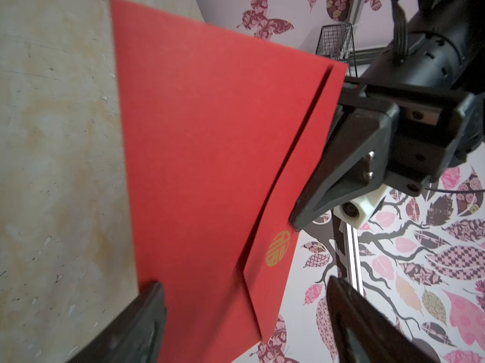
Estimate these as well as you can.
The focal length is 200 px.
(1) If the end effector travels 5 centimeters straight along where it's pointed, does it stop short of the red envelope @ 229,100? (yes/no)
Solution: No
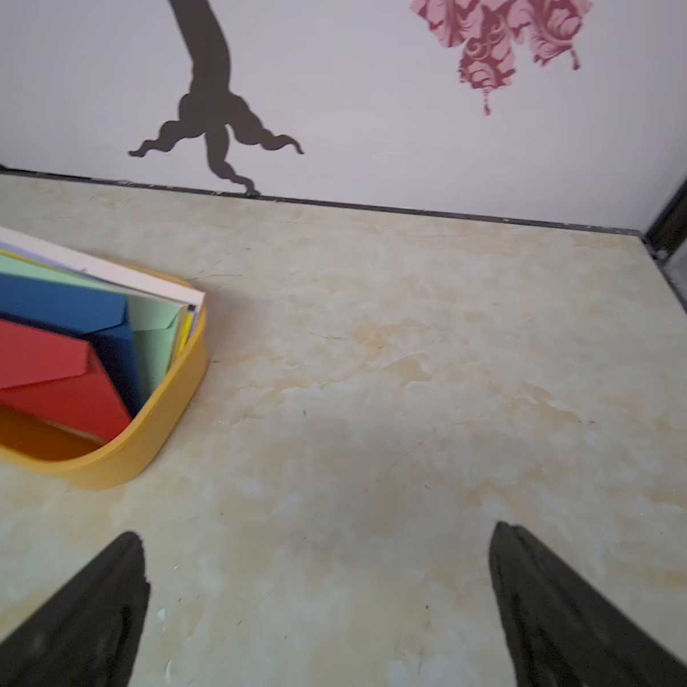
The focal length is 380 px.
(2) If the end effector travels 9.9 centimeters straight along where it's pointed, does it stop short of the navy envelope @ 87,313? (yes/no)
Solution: Yes
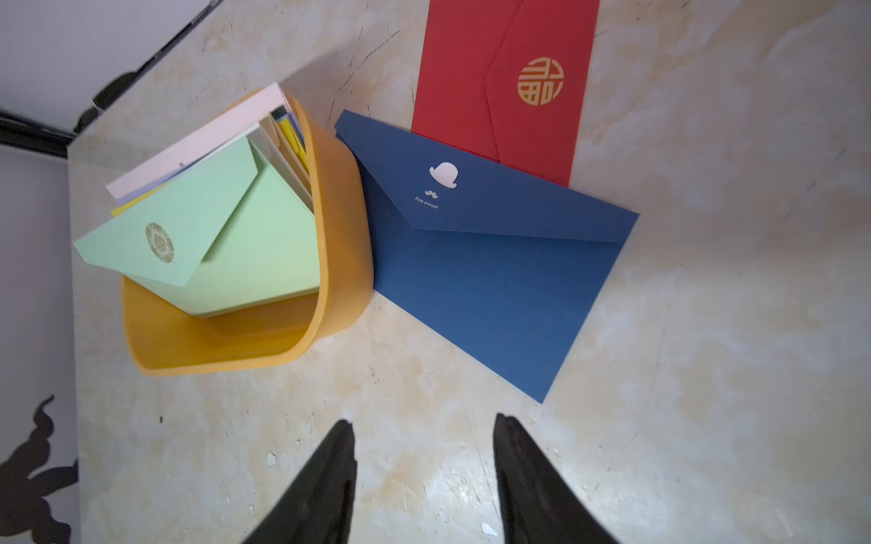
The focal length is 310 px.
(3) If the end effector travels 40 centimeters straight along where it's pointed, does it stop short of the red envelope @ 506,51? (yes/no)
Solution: No
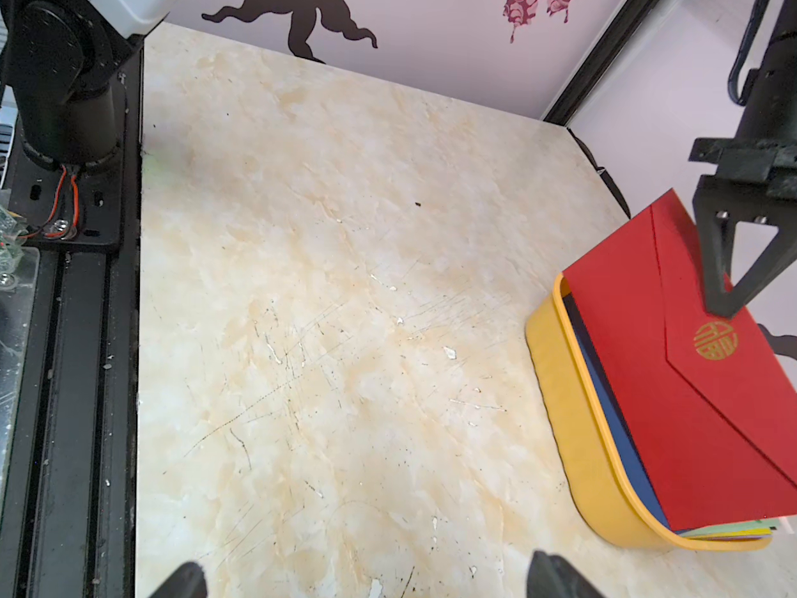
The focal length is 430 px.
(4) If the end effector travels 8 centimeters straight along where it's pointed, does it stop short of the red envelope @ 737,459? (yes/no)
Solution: Yes
